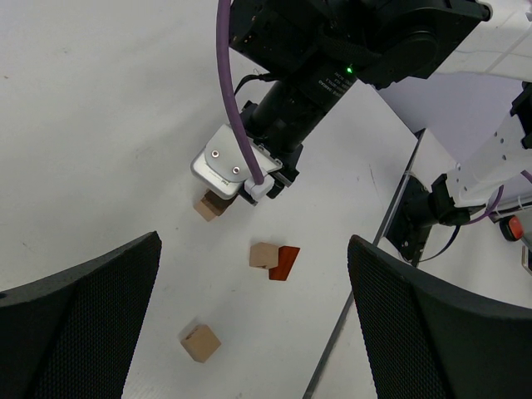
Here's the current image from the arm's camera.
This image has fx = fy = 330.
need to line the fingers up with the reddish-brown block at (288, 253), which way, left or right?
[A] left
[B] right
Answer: B
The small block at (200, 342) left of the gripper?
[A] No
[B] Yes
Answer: B
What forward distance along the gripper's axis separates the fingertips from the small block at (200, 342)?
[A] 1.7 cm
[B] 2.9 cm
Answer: B
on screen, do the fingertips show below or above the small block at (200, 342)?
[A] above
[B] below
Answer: A
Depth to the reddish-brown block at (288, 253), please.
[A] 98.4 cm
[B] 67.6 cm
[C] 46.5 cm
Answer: C
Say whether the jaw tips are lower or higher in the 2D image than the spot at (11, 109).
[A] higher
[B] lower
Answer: B
